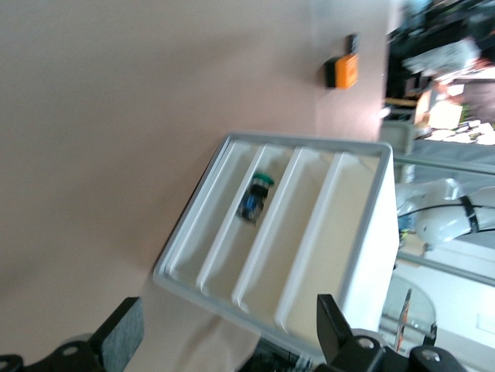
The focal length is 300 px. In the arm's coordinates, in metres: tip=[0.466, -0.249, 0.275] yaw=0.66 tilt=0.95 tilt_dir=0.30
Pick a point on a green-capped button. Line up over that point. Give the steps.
Green-capped button: pixel (254, 197)
Spot straight below the gripper: (36, 193)
Offset right in the picture ≈ 0.254 m
Offset up in the picture ≈ -0.069 m
Picture right, in the arm's axes = (cos(yaw), sin(yaw)) = (cos(0.66), sin(0.66)) = (0.790, 0.613)
Picture up, in the arm's axes = (-sin(yaw), cos(yaw)) = (-0.613, 0.790)
Move = offset right · picture right + offset up · picture up = 0.254 · (0.790, 0.613) + (-0.069) · (-0.613, 0.790) = (0.243, 0.101) m
New position = tip + move = (0.466, -0.249) + (0.243, 0.101) = (0.709, -0.148) m
Distance to move = √(0.243² + 0.101²) = 0.263 m
Already lined up (within 0.02 m)? 0.263 ≥ 0.02, so no
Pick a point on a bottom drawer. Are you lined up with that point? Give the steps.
Bottom drawer: pixel (212, 225)
Spot straight below the gripper: (36, 193)
Offset right in the picture ≈ 0.207 m
Offset up in the picture ≈ -0.114 m
Picture right, in the arm's axes = (cos(yaw), sin(yaw)) = (cos(0.66), sin(0.66)) = (0.790, 0.613)
Picture up, in the arm's axes = (-sin(yaw), cos(yaw)) = (-0.613, 0.790)
Move = offset right · picture right + offset up · picture up = 0.207 · (0.790, 0.613) + (-0.114) · (-0.613, 0.790) = (0.233, 0.037) m
New position = tip + move = (0.466, -0.249) + (0.233, 0.037) = (0.699, -0.212) m
Distance to move = √(0.233² + 0.037²) = 0.236 m
Lined up (within 0.02 m)? 0.236 ≥ 0.02, so no
